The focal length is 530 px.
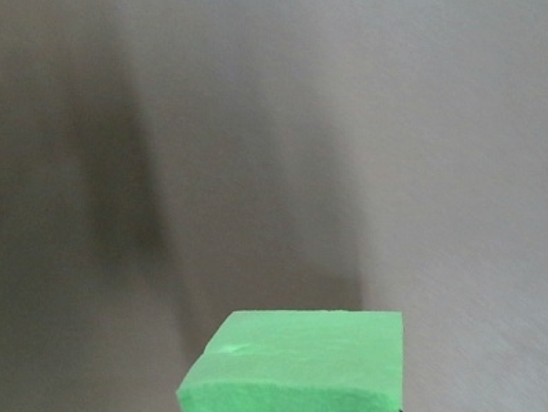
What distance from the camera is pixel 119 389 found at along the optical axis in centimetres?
24.3

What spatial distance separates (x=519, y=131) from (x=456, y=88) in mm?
32

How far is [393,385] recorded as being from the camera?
130 millimetres

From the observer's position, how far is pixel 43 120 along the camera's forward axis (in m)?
0.254

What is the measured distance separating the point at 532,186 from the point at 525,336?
64mm

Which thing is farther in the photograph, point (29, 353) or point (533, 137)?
point (29, 353)

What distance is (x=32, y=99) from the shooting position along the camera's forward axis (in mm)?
255

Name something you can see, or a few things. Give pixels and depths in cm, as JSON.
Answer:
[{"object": "green block", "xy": [298, 383], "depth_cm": 13.2}]

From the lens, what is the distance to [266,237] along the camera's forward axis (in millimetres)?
234

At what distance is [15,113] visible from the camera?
0.256 metres

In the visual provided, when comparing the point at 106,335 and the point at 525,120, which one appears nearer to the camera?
the point at 525,120

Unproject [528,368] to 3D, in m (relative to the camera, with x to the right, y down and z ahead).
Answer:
(0.107, 0.069, 0.211)

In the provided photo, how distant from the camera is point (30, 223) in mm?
253

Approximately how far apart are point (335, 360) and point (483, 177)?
0.117 m

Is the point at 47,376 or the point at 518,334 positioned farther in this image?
the point at 47,376

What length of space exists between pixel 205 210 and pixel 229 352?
0.321 ft

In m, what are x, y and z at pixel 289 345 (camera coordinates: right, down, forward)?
(0.005, 0.041, 0.154)

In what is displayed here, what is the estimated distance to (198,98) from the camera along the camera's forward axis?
0.241 m
